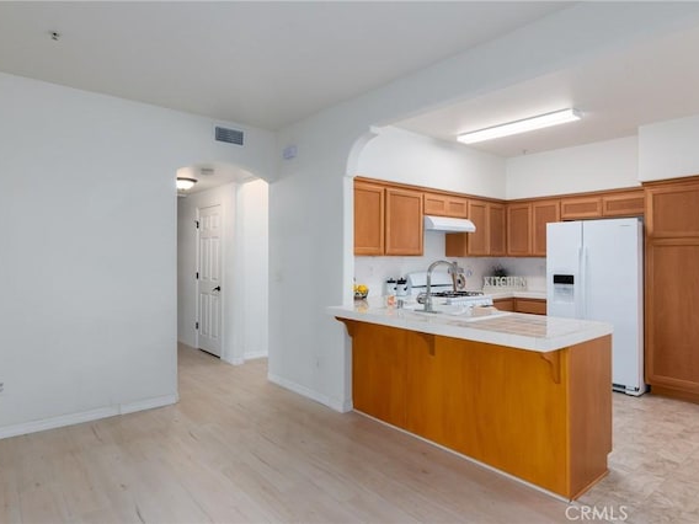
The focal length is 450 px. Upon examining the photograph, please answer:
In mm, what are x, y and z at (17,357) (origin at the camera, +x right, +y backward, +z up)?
(-2483, -3411, -715)

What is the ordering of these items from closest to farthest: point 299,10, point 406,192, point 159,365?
point 299,10, point 159,365, point 406,192

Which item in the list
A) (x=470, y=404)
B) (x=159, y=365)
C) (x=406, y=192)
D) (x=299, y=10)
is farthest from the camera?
(x=406, y=192)

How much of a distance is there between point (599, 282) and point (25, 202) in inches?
205

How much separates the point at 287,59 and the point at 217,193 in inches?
135

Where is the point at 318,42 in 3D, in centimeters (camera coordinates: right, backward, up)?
(-19, -280, 137)

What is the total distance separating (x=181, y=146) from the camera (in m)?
4.18

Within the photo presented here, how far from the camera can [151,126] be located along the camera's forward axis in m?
4.01

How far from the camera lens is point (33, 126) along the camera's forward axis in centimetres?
347

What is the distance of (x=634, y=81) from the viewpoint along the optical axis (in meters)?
3.41

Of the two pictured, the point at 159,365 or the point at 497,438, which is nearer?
the point at 497,438

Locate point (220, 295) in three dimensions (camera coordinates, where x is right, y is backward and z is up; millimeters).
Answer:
(-1697, -5964, -447)

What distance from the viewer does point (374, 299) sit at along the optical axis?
4.55 meters

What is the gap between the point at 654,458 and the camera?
298cm

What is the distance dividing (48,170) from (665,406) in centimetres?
566

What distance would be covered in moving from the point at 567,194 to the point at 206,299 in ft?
16.3

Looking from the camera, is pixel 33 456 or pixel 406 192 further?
pixel 406 192

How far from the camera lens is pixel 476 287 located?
19.9 ft

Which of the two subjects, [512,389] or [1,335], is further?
[1,335]

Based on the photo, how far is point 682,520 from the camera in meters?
2.27

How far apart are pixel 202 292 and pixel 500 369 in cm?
479

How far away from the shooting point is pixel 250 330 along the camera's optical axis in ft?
19.7

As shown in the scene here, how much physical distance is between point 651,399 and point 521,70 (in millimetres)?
3553
